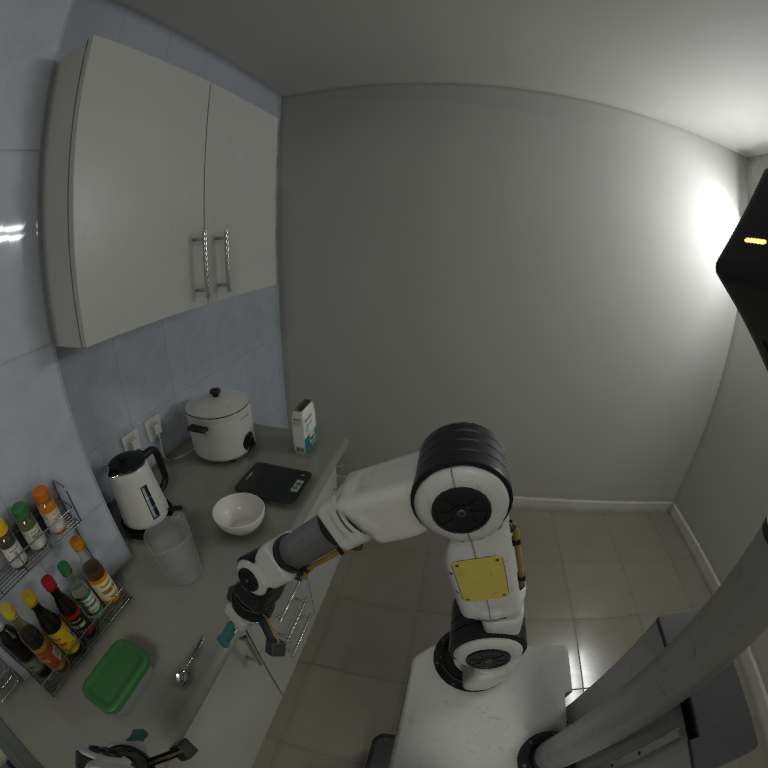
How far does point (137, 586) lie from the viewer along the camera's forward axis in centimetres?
66.3

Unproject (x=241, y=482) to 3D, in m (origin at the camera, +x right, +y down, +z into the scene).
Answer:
(-0.462, 0.320, 1.086)

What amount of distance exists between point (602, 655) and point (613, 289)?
1.850 metres

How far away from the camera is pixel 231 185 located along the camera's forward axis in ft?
2.809

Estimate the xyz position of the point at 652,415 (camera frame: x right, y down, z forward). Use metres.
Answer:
(1.653, 0.194, 1.804)

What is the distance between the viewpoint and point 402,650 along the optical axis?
51.47 inches

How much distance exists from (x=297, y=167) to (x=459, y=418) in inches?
67.19

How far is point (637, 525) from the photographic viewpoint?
6.344ft

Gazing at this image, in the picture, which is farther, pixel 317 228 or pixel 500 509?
pixel 317 228

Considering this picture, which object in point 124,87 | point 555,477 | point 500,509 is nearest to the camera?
point 500,509

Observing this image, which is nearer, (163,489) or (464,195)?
(163,489)

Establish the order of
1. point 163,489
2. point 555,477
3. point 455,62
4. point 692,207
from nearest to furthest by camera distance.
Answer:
point 163,489 → point 455,62 → point 692,207 → point 555,477

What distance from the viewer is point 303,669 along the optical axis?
3.898 ft

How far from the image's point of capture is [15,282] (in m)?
0.404

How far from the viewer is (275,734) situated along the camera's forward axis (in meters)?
0.880

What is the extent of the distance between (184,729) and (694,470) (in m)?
2.857

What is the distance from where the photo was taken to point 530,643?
1.289m

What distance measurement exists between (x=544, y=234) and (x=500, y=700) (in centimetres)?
185.3

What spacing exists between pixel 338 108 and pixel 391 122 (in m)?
0.312

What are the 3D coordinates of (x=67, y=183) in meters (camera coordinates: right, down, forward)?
(-0.556, -0.352, 0.393)

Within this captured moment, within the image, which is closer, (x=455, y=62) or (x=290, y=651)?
(x=290, y=651)

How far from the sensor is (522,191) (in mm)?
1550

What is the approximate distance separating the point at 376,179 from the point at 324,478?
1.471m
